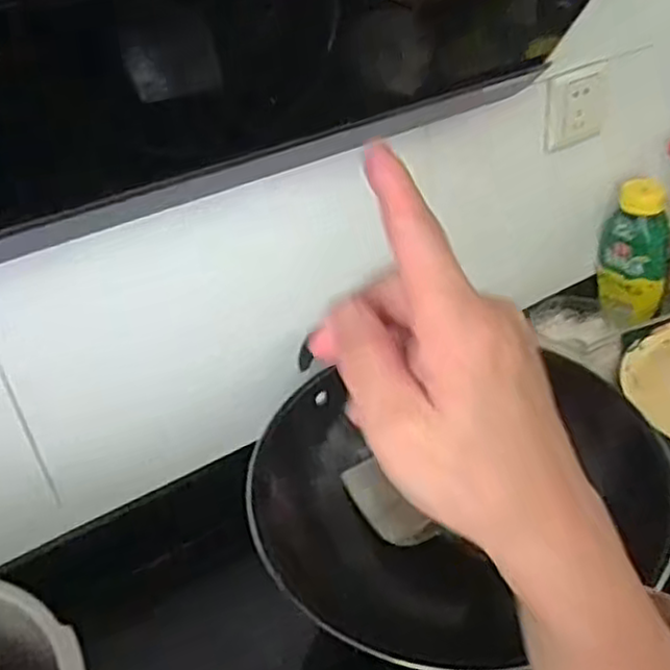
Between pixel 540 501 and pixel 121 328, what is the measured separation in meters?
0.58

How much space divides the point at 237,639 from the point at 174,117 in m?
0.57

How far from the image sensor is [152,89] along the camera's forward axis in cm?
84.7

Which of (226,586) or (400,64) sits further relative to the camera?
(400,64)

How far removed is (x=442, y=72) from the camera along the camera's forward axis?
3.486 ft

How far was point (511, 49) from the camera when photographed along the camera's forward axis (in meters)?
1.01

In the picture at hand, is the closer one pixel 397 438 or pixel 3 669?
pixel 397 438

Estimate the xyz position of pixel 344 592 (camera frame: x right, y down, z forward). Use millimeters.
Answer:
(8, 211, 625)

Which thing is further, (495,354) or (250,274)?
(250,274)

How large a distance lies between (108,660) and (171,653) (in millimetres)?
62

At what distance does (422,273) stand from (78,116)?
688 mm

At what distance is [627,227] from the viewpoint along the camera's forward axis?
913mm

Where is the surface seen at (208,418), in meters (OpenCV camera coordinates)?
(-0.131, 0.086, 0.790)

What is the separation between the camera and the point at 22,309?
2.400 feet

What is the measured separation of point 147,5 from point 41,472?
50.2cm

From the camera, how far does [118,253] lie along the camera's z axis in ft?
2.44

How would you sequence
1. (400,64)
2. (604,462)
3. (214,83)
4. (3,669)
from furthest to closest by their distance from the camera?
(400,64)
(214,83)
(604,462)
(3,669)

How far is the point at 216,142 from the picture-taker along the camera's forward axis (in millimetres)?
888

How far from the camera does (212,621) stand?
0.76 meters

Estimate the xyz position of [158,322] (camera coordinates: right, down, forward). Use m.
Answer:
(-0.177, -0.013, 0.765)

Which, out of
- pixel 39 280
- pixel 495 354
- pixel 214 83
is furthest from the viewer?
pixel 214 83

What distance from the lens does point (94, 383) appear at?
765 millimetres

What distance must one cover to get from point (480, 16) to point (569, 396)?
606mm
